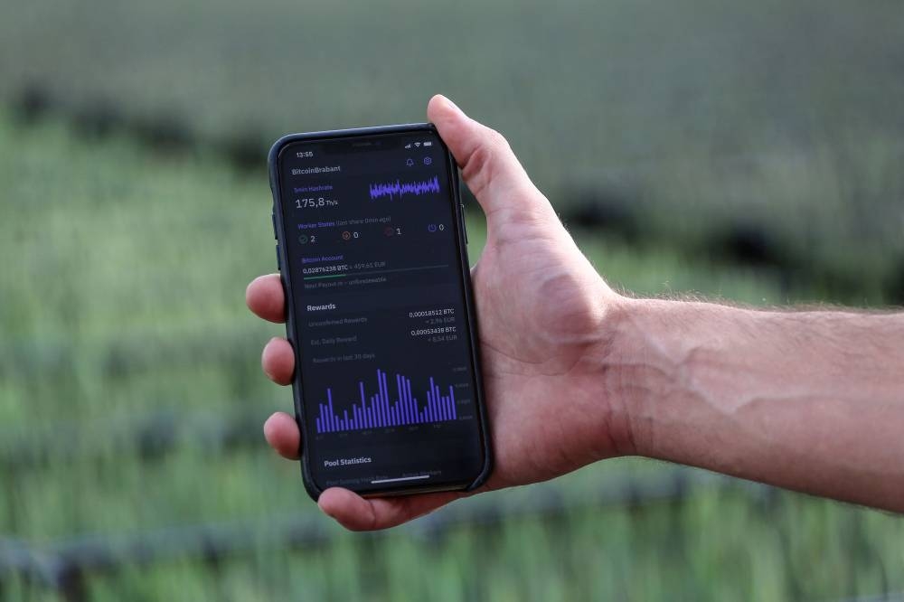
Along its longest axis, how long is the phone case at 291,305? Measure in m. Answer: 0.15 m
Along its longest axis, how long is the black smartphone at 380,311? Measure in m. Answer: 0.15 m
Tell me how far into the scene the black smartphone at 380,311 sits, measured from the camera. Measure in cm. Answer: 74 cm
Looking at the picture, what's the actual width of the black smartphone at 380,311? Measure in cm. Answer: 7 cm
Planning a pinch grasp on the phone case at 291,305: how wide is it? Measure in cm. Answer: 8 cm
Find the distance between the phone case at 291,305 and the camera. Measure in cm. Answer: 74 cm
